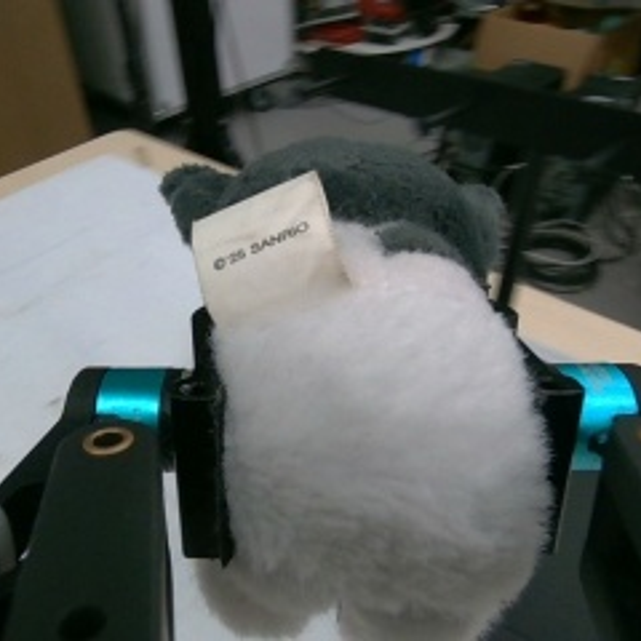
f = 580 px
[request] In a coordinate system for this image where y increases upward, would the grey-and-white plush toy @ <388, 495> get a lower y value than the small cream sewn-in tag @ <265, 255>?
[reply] yes
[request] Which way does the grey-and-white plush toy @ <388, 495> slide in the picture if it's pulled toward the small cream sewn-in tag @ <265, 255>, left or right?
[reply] left
